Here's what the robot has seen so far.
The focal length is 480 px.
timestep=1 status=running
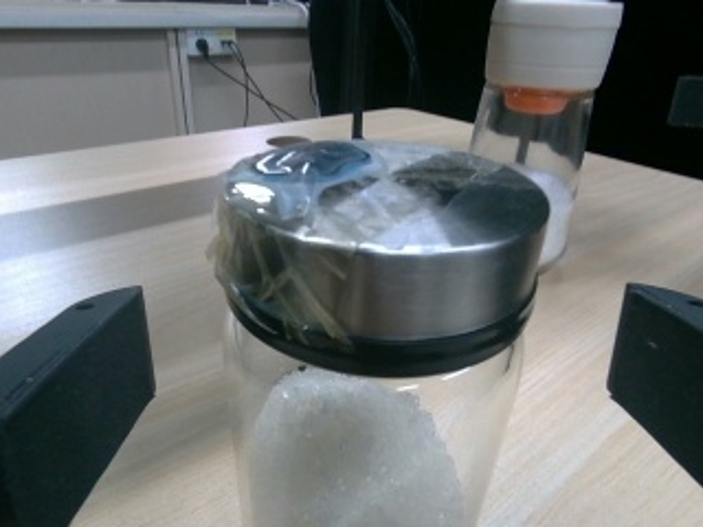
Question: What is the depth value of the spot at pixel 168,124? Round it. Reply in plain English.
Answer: The camera is 5ft from the spot at pixel 168,124.

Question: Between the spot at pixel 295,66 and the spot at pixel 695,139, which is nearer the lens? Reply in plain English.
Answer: That's the spot at pixel 695,139.

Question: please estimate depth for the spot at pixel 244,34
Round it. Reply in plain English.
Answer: 5ft from the camera.

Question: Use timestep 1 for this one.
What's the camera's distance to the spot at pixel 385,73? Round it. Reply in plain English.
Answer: Somewhere near 5ft.

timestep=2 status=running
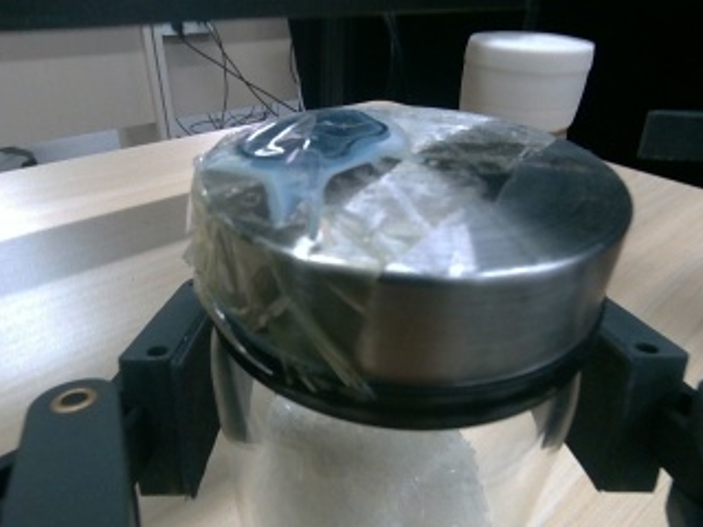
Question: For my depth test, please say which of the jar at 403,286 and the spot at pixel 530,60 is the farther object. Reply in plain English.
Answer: Probably the spot at pixel 530,60.

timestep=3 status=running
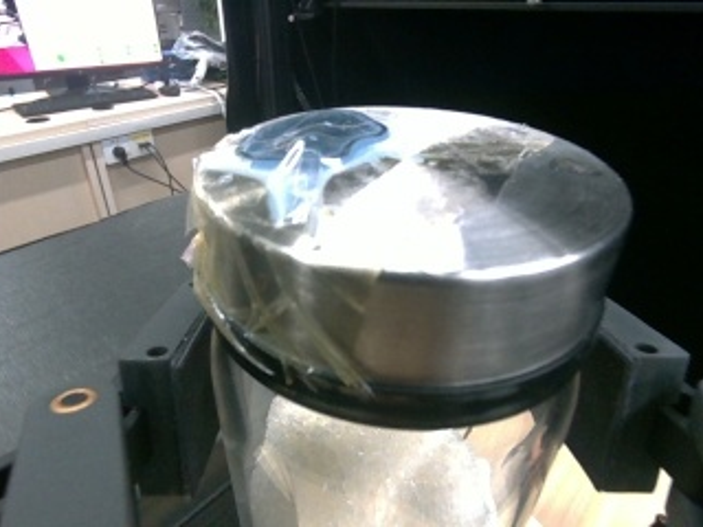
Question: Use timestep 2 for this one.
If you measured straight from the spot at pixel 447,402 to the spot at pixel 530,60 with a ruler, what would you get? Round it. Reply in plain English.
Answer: Approximately 1ft.

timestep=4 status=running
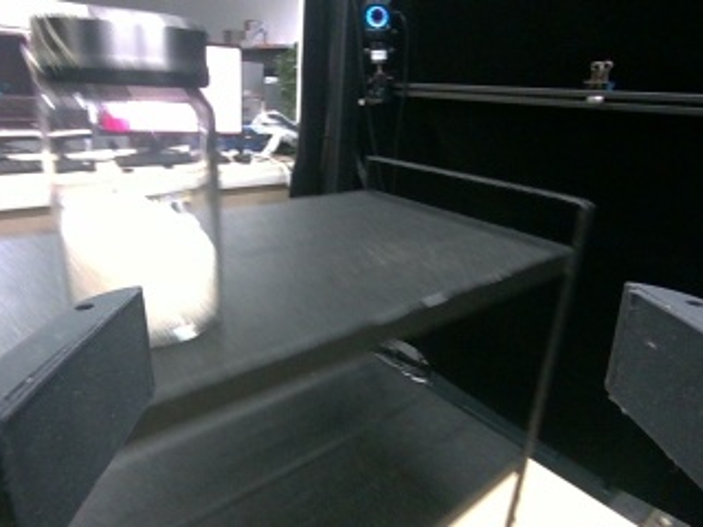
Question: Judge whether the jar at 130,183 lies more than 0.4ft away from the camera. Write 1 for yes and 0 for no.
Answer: 1

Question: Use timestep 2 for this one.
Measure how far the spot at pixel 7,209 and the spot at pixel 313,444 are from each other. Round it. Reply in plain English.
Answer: Roughly 2ft in a straight line.

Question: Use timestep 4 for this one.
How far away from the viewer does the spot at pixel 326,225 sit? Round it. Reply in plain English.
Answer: 1ft, roughly.

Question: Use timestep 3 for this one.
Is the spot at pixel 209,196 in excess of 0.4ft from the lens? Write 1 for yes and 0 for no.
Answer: 0

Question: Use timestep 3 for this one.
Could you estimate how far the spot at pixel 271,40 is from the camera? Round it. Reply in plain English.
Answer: That's 4ft.

